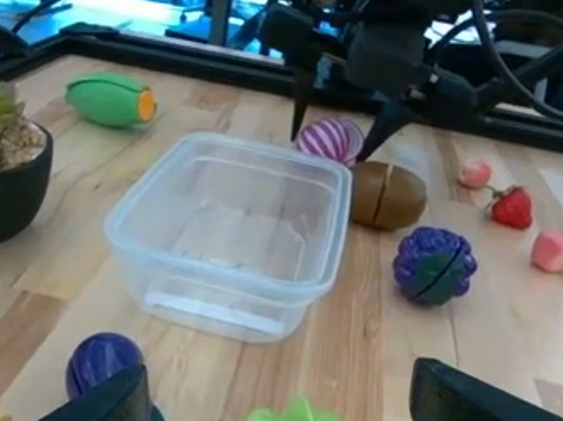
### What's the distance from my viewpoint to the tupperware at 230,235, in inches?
15.5 inches

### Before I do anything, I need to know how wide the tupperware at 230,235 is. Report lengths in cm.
12.3 centimetres

